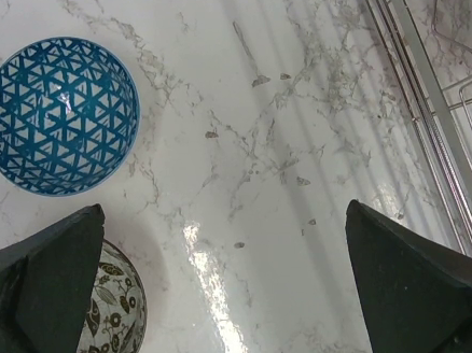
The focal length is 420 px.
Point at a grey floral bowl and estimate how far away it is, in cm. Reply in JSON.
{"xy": [98, 332], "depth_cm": 33.1}
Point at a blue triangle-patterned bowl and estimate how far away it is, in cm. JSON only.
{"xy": [61, 115], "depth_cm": 35.2}
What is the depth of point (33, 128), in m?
0.343
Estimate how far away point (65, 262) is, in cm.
11.4
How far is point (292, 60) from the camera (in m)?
0.359
